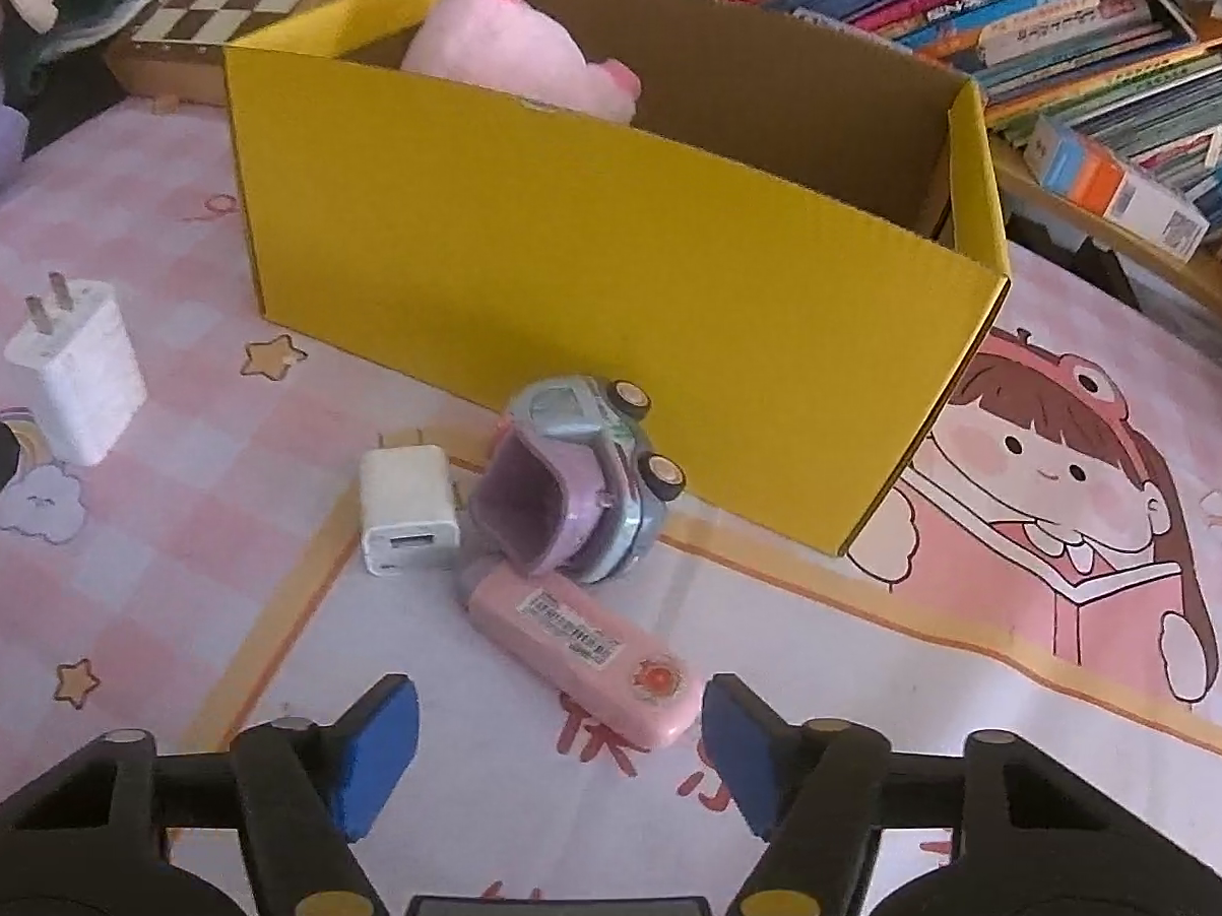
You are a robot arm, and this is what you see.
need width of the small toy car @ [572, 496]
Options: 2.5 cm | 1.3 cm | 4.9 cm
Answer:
4.9 cm
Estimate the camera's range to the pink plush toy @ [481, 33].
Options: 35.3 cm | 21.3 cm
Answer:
21.3 cm
